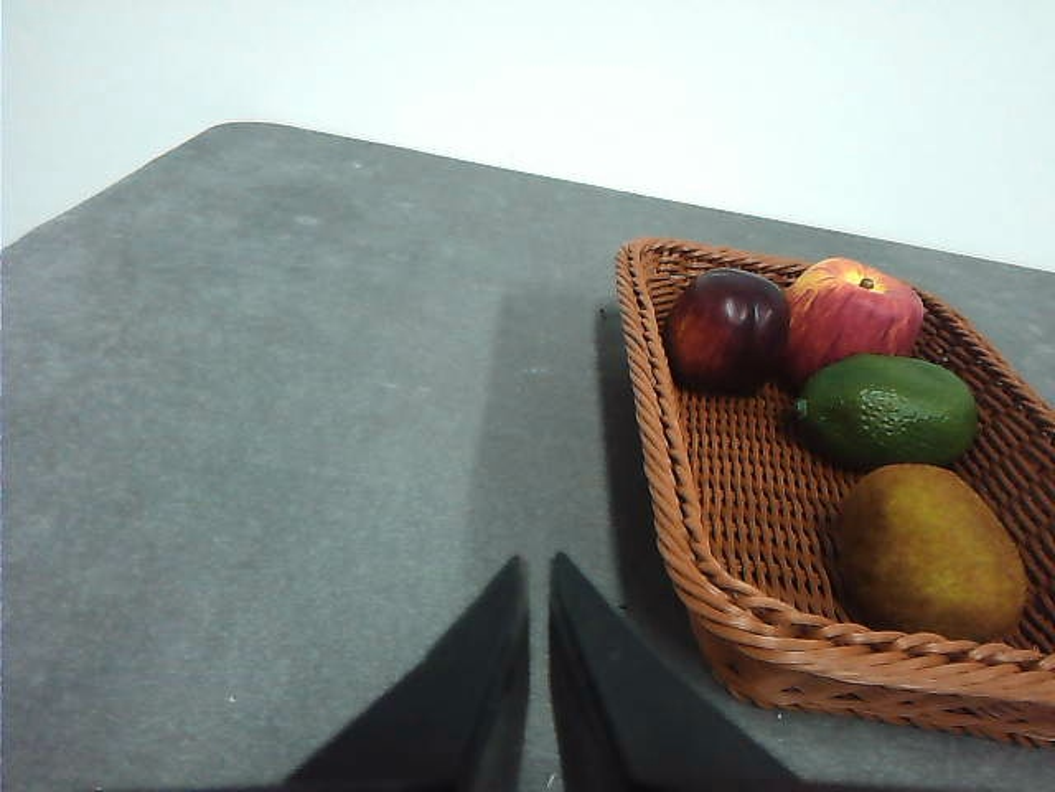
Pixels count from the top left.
- Which lies at a shorter distance from the camera: the desk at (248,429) or the red apple?
- The desk, I think.
- Which lies at a shorter distance from the camera: the dark purple fruit at (724,327) or the yellow-brown fruit?
- The yellow-brown fruit, I think.
- Which lies at a shorter distance from the camera: the green fruit at (887,410) or the brown wicker basket?
- The brown wicker basket, I think.
- Hey, how wide's the dark purple fruit at (724,327)?
- Just about 6.1cm.
- Taking depth into account, what's the distance between the yellow-brown fruit at (932,551) and the green fruit at (887,410)?
- approx 9.5cm
- How far are the dark purple fruit at (724,327) and the desk from each other?
- I'd say 22.4cm.
